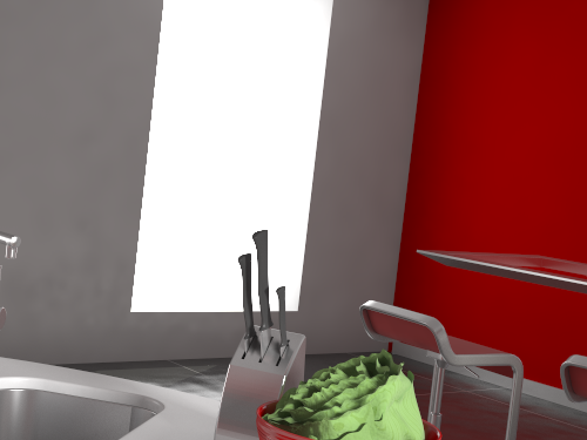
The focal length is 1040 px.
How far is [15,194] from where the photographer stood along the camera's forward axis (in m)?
5.64

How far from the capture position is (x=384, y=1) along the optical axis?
7195 millimetres

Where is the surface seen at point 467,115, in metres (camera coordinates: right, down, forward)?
(1.19, -0.72, 7.14)

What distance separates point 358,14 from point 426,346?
4030 millimetres

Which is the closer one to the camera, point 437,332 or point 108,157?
point 437,332

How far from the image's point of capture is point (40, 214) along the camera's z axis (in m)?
5.74

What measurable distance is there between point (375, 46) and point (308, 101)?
627 mm

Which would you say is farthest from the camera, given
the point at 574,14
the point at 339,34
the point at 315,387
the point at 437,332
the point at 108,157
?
the point at 339,34

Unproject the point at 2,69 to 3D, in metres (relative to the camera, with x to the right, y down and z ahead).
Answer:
(-1.55, -0.80, 5.51)

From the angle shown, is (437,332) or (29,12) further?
(29,12)

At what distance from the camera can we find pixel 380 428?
3.98ft

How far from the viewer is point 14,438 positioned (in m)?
1.81

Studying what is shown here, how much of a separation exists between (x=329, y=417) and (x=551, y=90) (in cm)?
573

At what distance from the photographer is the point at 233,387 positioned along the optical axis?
4.85 feet

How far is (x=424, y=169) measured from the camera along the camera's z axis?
24.4ft

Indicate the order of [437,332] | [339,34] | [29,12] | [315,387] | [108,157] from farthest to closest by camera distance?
[339,34], [108,157], [29,12], [437,332], [315,387]

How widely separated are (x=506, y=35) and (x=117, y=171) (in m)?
2.76

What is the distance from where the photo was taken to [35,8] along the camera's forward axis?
5583mm

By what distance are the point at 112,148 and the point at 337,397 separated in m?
4.91

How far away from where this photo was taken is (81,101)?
19.1 ft

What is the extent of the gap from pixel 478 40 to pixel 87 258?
120 inches

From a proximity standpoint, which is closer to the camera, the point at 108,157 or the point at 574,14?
the point at 108,157

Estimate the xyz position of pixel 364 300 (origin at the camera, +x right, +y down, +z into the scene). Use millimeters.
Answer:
(502, 574, 7410)
